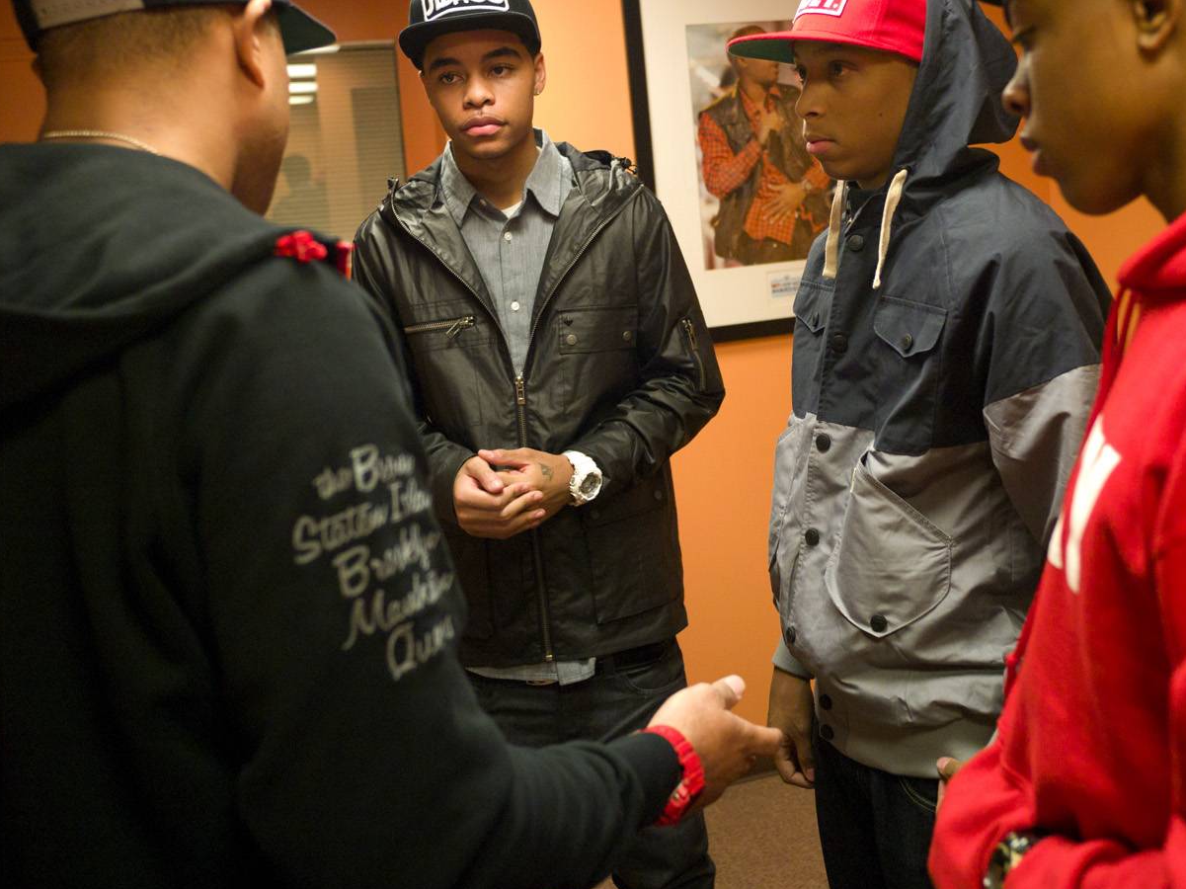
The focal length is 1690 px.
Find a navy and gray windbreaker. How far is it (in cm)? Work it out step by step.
Pixel: (928, 420)
Opposite edges: (886, 767), (977, 9)
Size in the image = sqrt((977 - 886)^2 + (767 - 9)^2) = 763 px
True size: about 79.3 cm
Depth = focal length * true size / size in the image = 1690 * 79.3 / 763 = 175.6 cm
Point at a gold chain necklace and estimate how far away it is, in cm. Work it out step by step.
Pixel: (97, 135)
Opposite edges: (41, 132), (163, 153)
Size in the image = sqrt((163 - 41)^2 + (153 - 132)^2) = 124 px
True size: about 8.7 cm
Depth = focal length * true size / size in the image = 1690 * 8.7 / 124 = 118.6 cm
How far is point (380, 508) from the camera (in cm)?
111.8
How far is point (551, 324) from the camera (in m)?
2.257
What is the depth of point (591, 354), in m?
2.270
